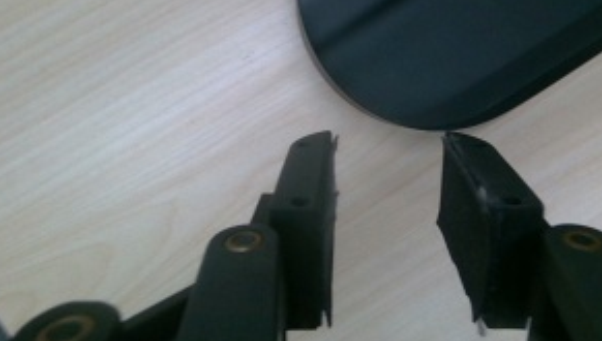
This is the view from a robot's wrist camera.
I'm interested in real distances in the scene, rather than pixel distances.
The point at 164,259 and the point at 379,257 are 12.3 centimeters apart.
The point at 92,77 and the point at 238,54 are 8.0 centimeters apart.
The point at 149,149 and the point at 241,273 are 20.7 centimeters apart.
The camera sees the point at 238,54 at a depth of 25.2 centimeters.
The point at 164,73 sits 25.3 centimeters from the camera.
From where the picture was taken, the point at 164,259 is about 26.4 centimeters away.
